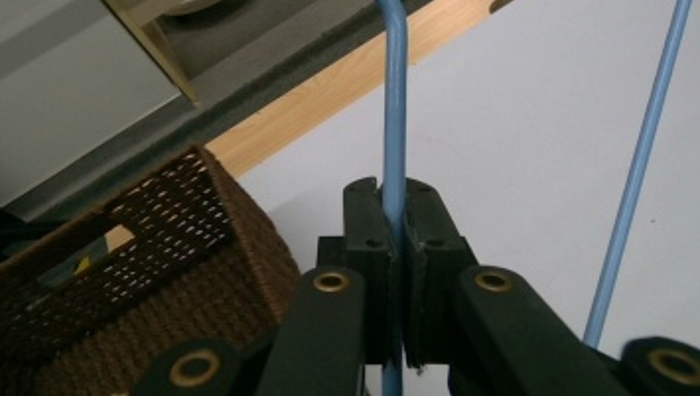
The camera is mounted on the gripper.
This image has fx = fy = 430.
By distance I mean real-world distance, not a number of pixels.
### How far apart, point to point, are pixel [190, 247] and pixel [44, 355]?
16.8 cm

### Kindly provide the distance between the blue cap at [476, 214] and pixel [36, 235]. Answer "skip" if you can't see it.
skip

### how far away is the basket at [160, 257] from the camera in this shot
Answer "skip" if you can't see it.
I'd say 38.5 cm.

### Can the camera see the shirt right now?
No

